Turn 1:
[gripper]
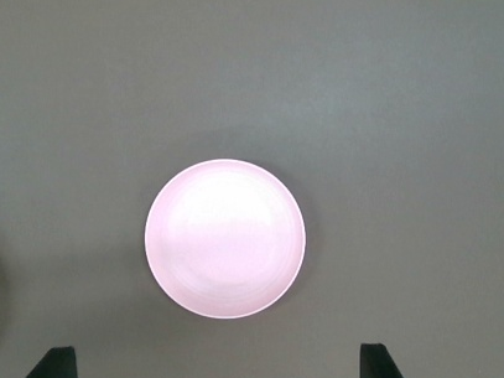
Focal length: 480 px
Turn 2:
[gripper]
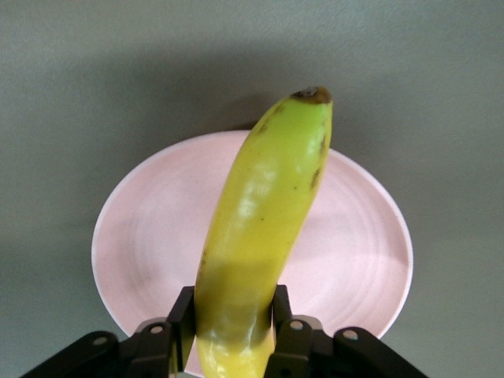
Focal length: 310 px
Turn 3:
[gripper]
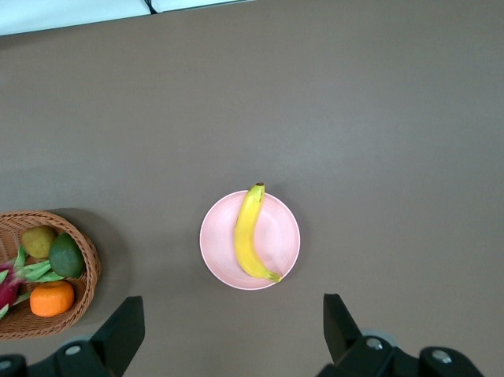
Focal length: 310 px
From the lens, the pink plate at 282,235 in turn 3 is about 60.8 cm away.
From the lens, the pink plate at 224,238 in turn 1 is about 60.5 cm away.
